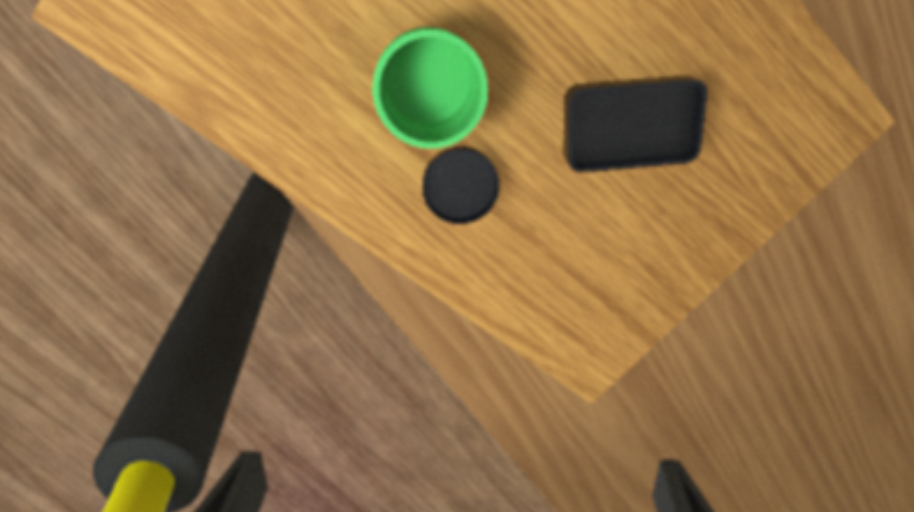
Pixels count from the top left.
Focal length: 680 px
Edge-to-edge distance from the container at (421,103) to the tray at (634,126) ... 0.063 m
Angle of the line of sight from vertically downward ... 25 deg
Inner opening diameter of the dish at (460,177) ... 0.055 m
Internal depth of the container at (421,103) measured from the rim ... 0.038 m
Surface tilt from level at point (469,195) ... 0 deg
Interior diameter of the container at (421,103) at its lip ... 0.064 m
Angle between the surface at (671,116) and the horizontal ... 0 deg
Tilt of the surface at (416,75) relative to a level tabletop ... 0 deg
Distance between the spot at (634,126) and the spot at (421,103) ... 0.157 m
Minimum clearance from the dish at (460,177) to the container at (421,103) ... 0.016 m
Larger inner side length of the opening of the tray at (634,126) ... 0.093 m
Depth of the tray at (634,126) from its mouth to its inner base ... 0.013 m
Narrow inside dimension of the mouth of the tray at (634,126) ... 0.054 m
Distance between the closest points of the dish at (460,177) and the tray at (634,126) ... 0.051 m
